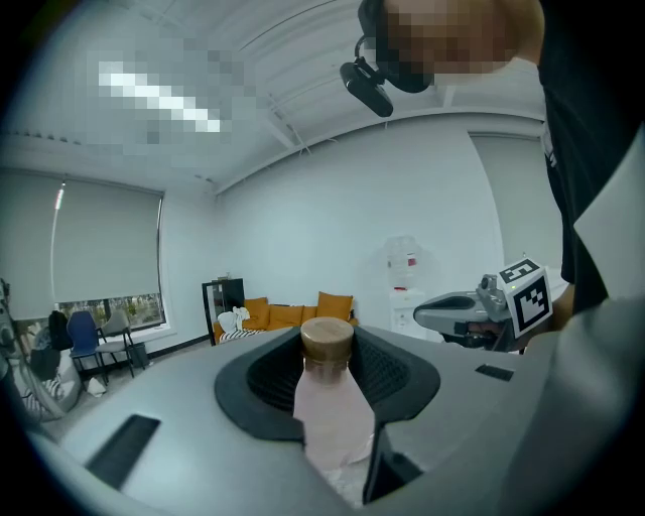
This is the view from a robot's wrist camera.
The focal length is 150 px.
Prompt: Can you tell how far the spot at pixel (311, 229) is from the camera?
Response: Close to 196 cm.

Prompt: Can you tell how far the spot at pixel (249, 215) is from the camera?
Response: Close to 248 cm.

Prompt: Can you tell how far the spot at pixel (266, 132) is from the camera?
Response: Close to 171 cm.

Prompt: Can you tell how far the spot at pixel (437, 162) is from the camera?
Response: Close to 131 cm.

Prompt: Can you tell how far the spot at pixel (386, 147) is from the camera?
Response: Close to 155 cm.

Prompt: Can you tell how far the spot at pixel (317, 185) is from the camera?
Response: Close to 193 cm.

